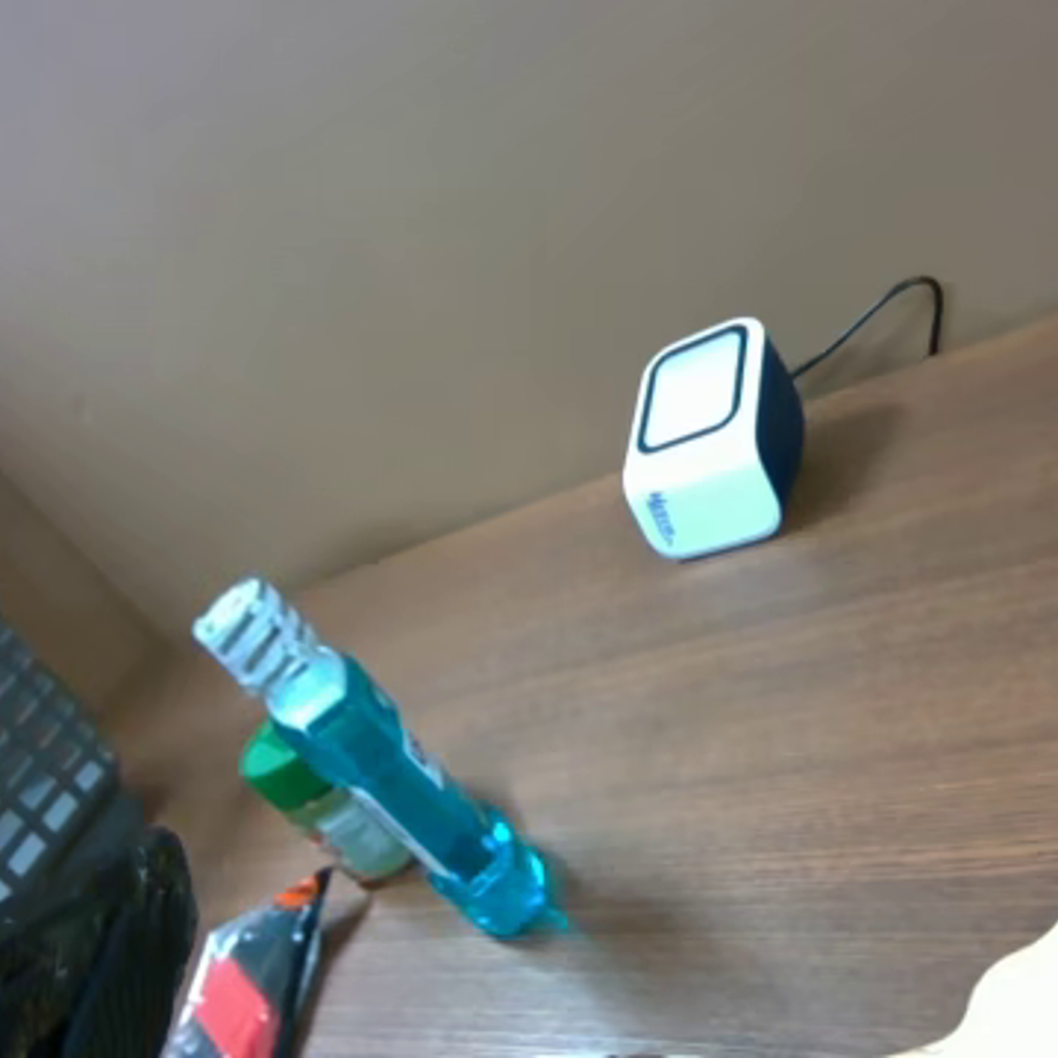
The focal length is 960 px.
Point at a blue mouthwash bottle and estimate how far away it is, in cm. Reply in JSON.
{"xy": [330, 706], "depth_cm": 33.4}
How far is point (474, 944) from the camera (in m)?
0.396
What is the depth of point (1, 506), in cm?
99.3
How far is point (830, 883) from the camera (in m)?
0.326
